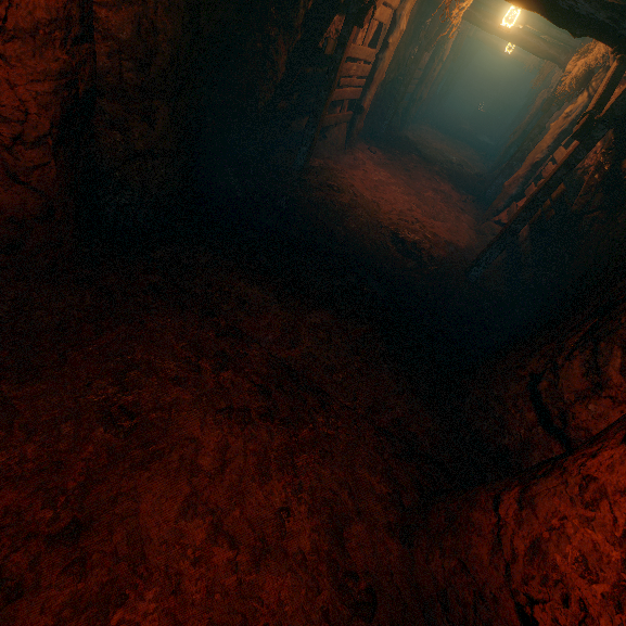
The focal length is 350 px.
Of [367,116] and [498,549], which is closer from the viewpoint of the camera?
[498,549]

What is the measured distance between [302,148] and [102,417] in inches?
243

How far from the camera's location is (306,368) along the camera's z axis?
3859 millimetres

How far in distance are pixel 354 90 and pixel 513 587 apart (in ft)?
29.0

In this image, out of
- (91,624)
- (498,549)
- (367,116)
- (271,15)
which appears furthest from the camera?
(367,116)

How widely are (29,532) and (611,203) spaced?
6.77 m

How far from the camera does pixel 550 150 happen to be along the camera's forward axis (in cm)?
733

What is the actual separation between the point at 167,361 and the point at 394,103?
11757mm

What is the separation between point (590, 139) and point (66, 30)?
255 inches

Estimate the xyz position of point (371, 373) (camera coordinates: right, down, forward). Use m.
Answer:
(0.67, 0.69, 4.03)

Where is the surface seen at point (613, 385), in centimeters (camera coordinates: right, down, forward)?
(229, 55, 269)

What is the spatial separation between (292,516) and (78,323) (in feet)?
8.27

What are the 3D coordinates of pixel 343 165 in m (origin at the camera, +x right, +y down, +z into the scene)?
(0.77, -3.81, 8.81)

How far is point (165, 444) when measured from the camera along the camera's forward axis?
2.76m

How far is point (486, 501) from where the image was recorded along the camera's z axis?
264 centimetres

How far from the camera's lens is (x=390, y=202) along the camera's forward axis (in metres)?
7.97

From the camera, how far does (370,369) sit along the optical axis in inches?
160

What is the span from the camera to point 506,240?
20.5 feet

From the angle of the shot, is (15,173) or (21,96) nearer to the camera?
(21,96)

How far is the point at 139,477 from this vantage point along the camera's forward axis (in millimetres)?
2519

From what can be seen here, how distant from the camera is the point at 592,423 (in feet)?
9.15

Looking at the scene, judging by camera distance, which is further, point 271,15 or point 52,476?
point 271,15

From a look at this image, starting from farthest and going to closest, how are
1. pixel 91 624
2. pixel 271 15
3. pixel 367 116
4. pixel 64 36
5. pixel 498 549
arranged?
pixel 367 116 > pixel 271 15 > pixel 64 36 > pixel 498 549 > pixel 91 624
